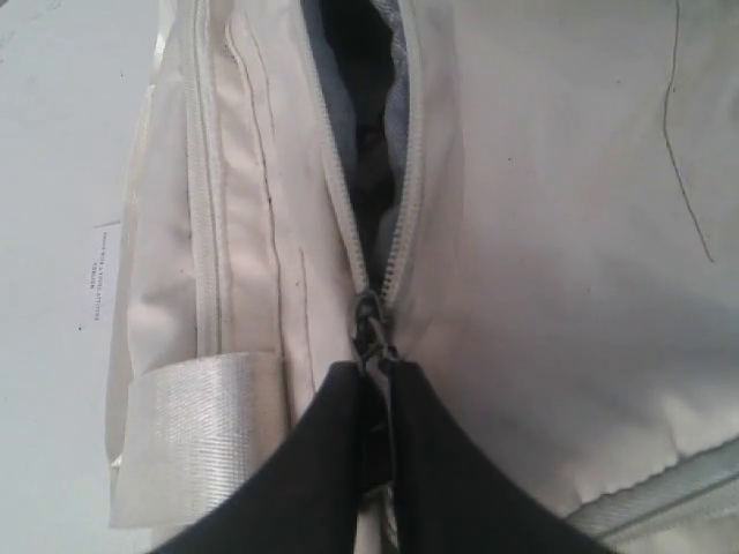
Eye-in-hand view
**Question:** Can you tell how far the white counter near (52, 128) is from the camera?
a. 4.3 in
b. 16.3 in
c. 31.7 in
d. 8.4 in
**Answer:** b. 16.3 in

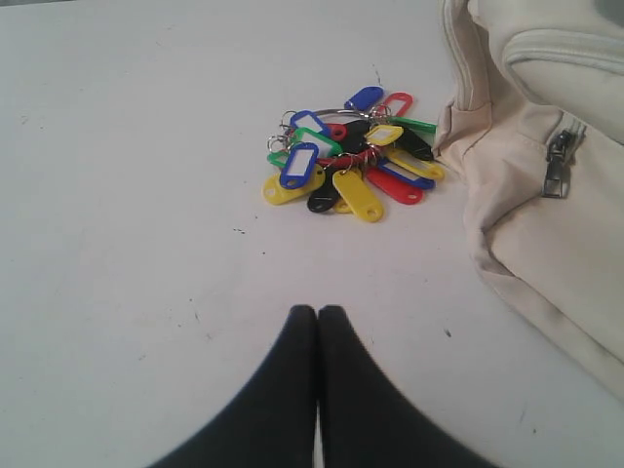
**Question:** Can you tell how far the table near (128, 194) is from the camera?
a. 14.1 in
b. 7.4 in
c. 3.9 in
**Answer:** a. 14.1 in

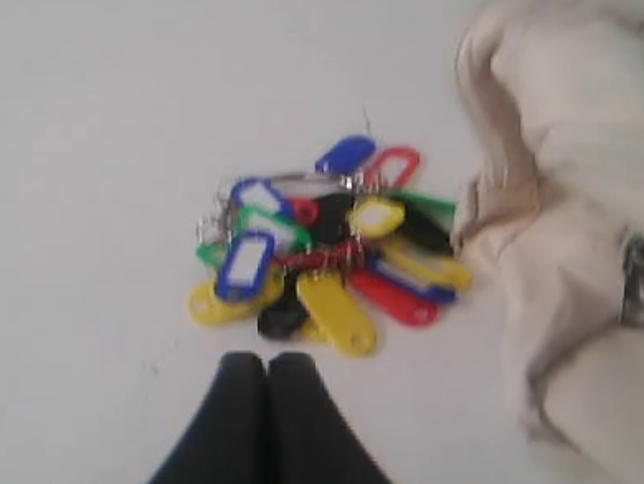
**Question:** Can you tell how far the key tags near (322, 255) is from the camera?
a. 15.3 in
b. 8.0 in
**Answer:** a. 15.3 in

